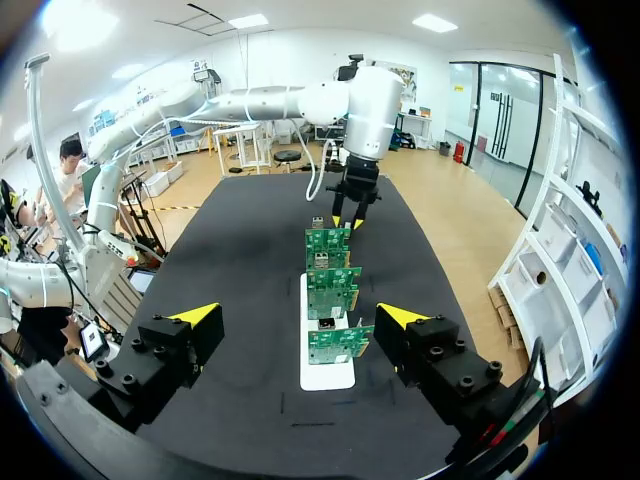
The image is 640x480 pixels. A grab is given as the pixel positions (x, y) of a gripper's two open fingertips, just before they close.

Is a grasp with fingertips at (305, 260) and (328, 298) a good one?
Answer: Yes

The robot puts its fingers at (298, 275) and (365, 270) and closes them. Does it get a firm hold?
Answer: Yes

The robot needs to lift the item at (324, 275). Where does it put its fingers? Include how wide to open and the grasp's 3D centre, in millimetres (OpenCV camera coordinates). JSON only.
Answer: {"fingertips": [[298, 277], [365, 272]], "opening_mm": 83, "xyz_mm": [31, 51, 254]}

